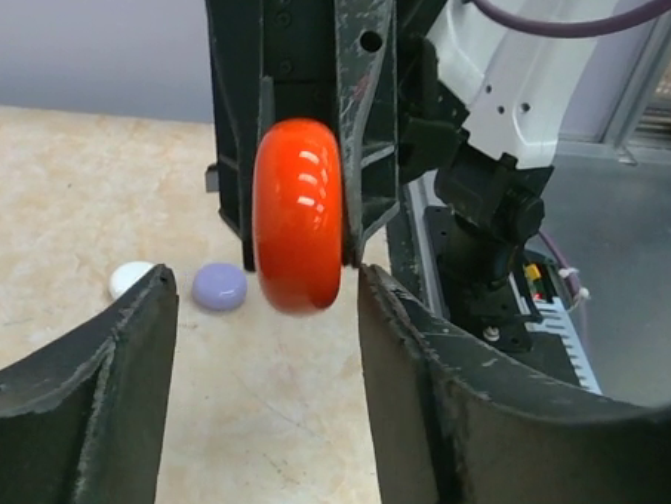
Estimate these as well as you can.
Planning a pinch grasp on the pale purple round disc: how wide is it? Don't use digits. forty-eight millimetres
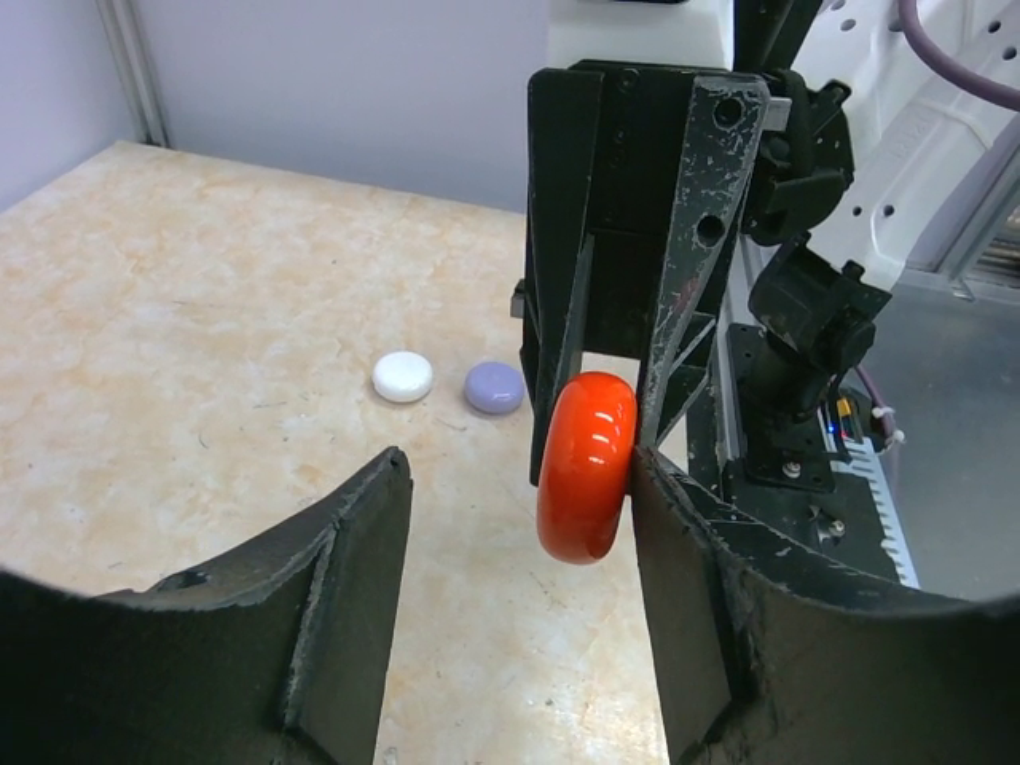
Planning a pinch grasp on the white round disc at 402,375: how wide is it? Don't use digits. forty-seven millimetres
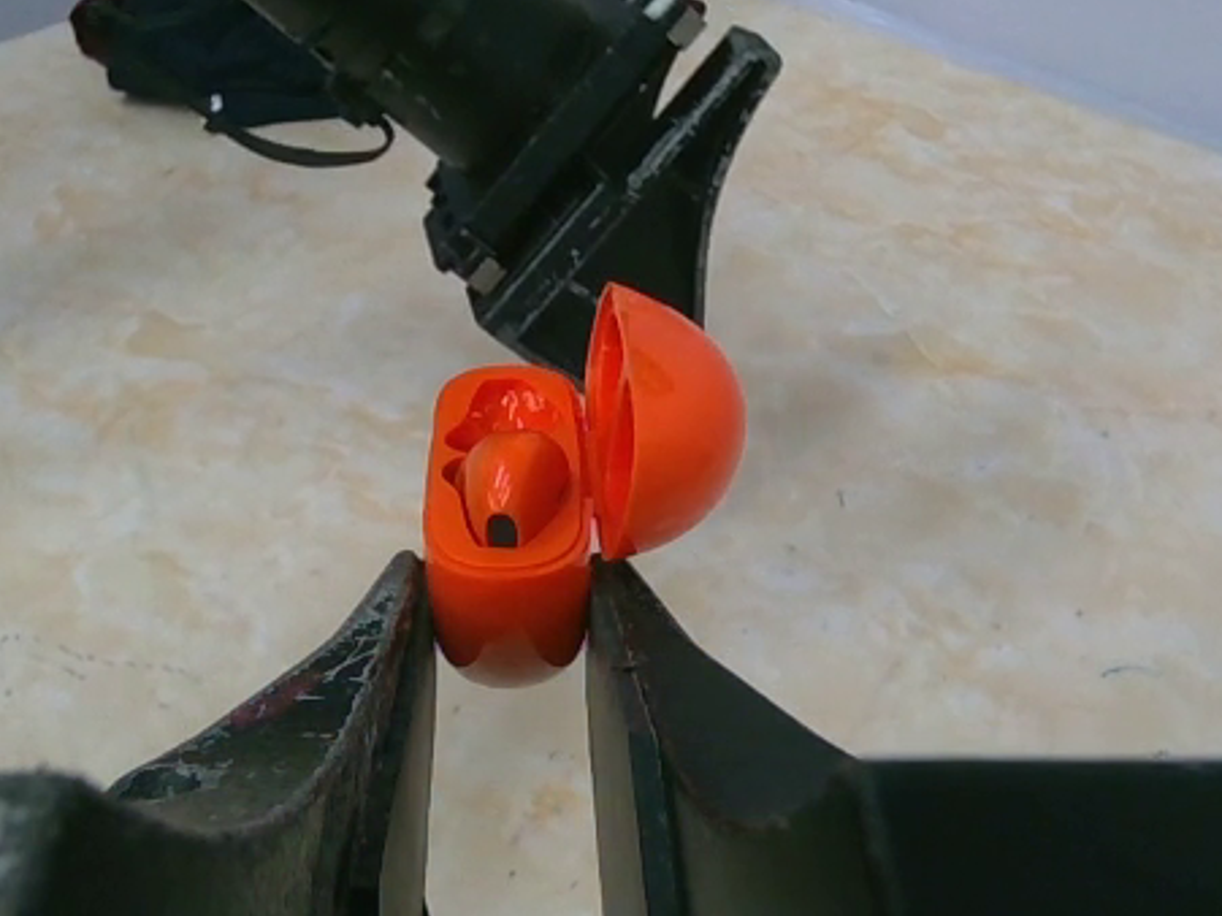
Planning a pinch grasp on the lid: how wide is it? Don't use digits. twenty millimetres
